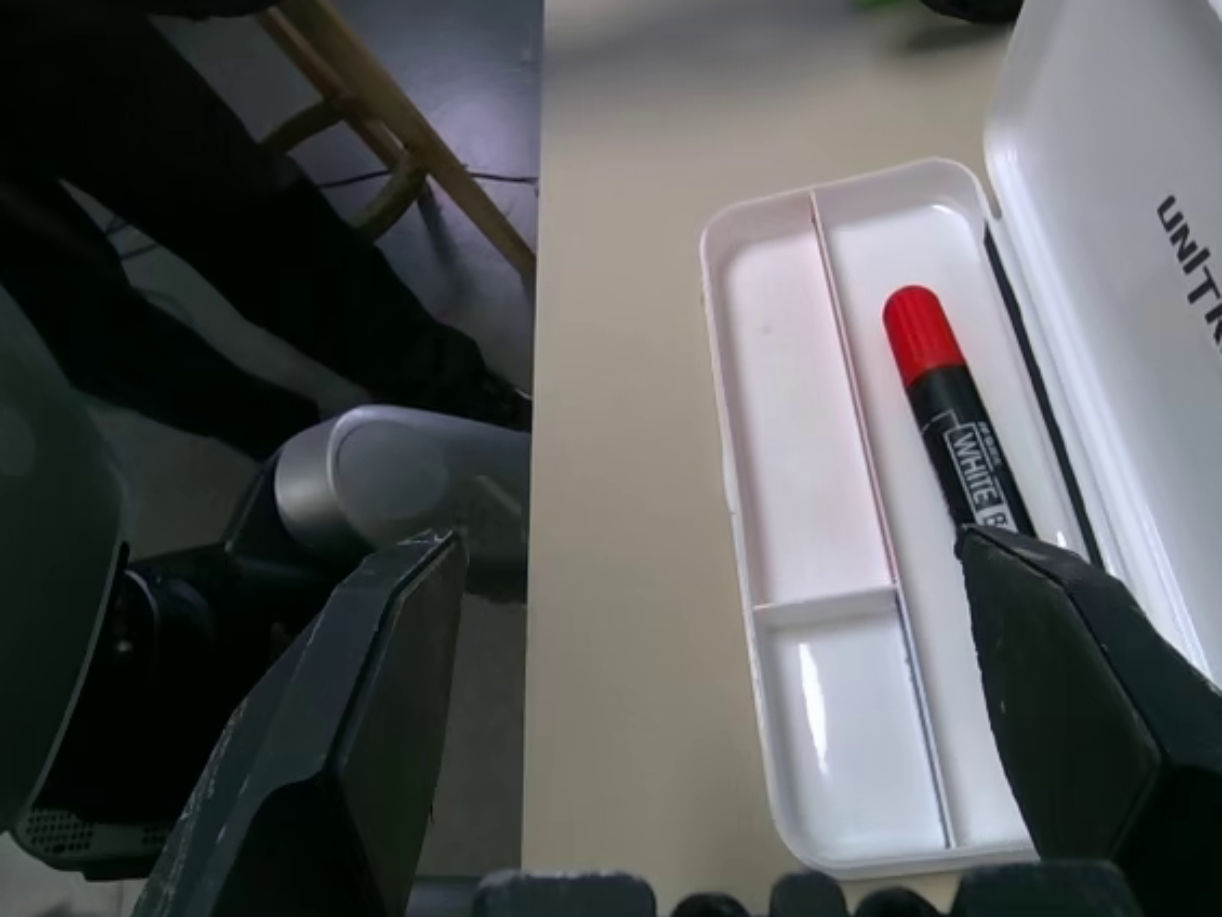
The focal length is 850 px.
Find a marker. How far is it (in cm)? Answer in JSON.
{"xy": [974, 476], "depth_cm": 21.2}
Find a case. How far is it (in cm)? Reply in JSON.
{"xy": [1147, 306], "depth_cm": 19.1}
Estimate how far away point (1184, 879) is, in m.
0.076
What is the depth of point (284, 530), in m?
0.423
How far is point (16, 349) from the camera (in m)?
0.221
